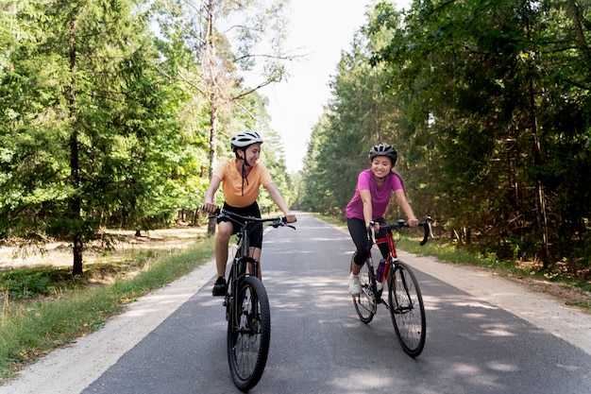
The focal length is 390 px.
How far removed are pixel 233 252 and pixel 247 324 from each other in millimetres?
879

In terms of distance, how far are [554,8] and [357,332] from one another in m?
8.65

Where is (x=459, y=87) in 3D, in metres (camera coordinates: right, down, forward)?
(4.27, -2.85, 10.16)

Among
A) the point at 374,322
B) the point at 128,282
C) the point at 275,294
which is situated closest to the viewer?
the point at 374,322

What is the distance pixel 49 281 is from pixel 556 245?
45.4 feet

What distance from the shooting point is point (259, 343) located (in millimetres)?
3006

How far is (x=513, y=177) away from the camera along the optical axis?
1163 centimetres

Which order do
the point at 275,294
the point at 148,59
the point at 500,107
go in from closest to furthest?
the point at 275,294 < the point at 500,107 < the point at 148,59

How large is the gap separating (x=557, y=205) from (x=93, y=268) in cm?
1307

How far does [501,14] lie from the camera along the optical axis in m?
8.95

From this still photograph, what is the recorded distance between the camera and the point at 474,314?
4.96m

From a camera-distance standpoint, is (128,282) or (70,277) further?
(70,277)

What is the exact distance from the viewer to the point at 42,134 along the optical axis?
9180 millimetres

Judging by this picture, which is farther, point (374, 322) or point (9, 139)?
point (9, 139)

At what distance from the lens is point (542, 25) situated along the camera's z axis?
29.6 ft

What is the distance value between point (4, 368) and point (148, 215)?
8.68m

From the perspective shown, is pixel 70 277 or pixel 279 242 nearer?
pixel 70 277

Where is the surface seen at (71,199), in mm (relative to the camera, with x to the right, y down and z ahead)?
(-6012, 76, 10453)

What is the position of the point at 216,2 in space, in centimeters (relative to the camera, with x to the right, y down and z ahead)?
(-353, -871, 1745)

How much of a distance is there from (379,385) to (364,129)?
80.1 ft

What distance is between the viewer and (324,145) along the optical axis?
39281 mm

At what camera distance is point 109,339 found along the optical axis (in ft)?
14.1

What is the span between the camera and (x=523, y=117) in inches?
408
